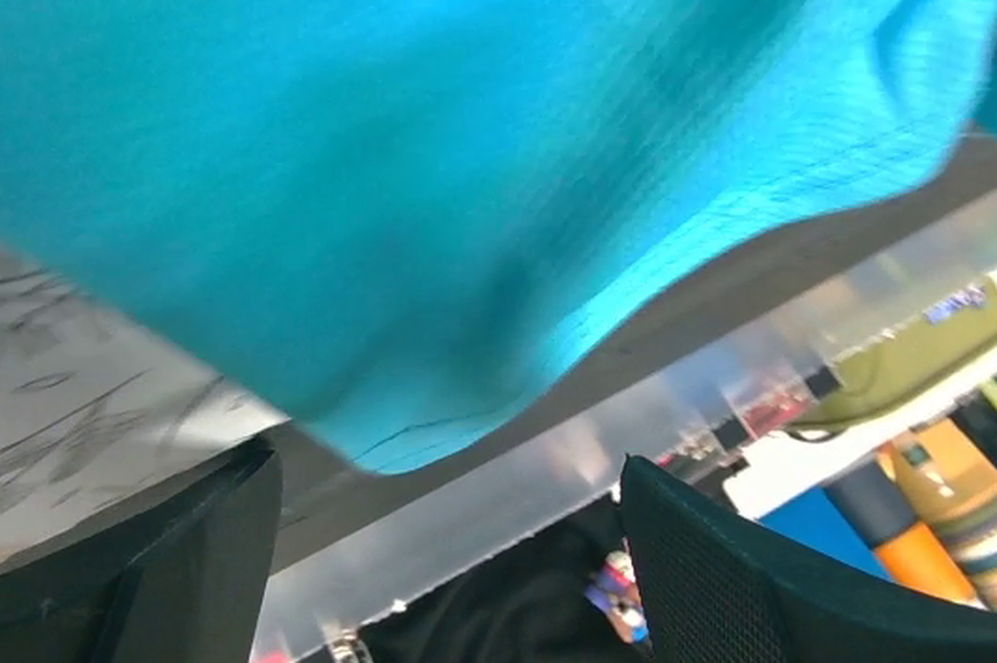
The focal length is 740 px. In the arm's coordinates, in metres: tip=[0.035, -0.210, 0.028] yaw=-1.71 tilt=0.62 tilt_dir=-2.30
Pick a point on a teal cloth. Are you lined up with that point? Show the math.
Teal cloth: pixel (385, 165)
Where the gripper would land if lowered vertically: (431, 444)
Error right in the image ≈ 0.002 m
Error up in the image ≈ 0.080 m
Image right, in the arm's axes = (cos(yaw), sin(yaw)) = (cos(-1.71), sin(-1.71)) = (-0.139, -0.990)
Image up, in the arm's axes = (-sin(yaw), cos(yaw)) = (0.990, -0.139)
Move = error right × image right + error up × image up = 0.002 × (-0.139, -0.990) + 0.080 × (0.990, -0.139) = (0.079, -0.013) m
Target = tip + move = (0.035, -0.210) + (0.079, -0.013) = (0.114, -0.223) m
Length of the move = √(0.079² + (-0.013)²) = 0.080 m
Lined up (within 0.02 m)? 0.080 ≥ 0.02, so no
